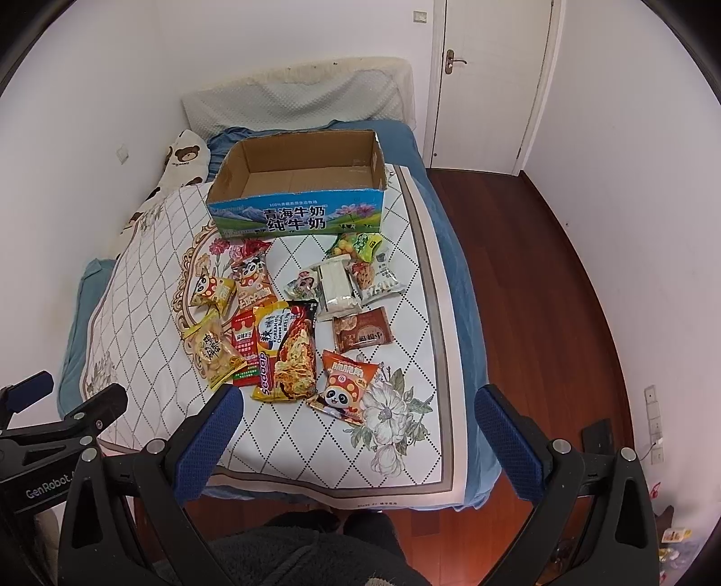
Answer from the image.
1. Give me the range from the camera to the empty open cardboard milk box. Measure in centimeters. It may not be in the frame, in which case answer "absent".
50.5
2. Find a quilted bed cover. Give the pixel, then the depth in centimeters. It may not be in the frame, in which case answer "absent".
column 144, row 289, 52.4 cm
3. Give a pixel on a brown biscuit pack, and its distance along the optical axis in centimeters. It may not be in the frame, in which case answer "absent".
column 361, row 336, 45.3 cm
4. From the camera, how far is the white pack at pixel column 336, row 289 (centimeters)? It may not be in the frame, in which case answer "absent".
47.4
